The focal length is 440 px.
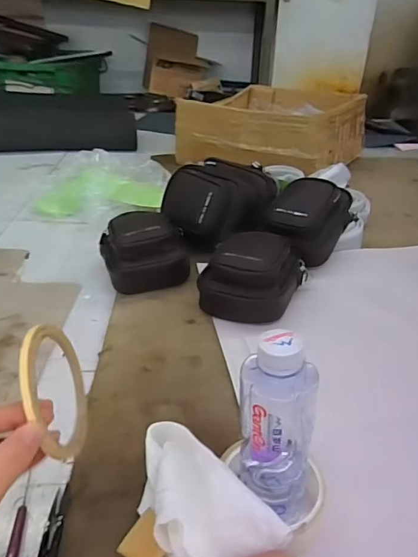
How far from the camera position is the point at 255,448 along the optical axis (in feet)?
1.033

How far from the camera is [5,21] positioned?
6.784ft

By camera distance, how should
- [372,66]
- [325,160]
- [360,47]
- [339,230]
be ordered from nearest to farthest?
[339,230] → [325,160] → [360,47] → [372,66]

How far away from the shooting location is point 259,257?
1.944ft

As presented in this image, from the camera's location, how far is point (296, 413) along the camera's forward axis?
331 millimetres

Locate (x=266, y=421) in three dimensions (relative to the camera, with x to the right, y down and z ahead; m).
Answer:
(0.040, 0.100, 0.300)

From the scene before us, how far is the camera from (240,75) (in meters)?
2.382

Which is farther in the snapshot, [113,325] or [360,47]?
[360,47]

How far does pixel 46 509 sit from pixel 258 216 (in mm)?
558

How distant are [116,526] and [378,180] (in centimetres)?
104.5

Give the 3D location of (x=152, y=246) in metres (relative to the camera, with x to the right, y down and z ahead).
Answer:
(-0.083, -0.047, 0.664)

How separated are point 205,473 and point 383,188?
0.953m

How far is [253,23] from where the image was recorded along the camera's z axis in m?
2.220

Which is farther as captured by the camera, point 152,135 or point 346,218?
point 152,135

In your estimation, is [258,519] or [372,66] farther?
[372,66]

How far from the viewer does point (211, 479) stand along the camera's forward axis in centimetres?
35.0

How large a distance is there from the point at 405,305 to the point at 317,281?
0.147 metres

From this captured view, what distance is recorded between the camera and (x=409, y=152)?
1333mm

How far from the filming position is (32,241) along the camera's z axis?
0.838m

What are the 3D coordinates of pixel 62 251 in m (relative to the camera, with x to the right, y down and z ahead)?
(-0.262, -0.047, 0.805)

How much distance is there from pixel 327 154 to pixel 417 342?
0.584m

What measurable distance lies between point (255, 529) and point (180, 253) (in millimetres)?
445

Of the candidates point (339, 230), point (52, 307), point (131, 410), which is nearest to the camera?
point (131, 410)
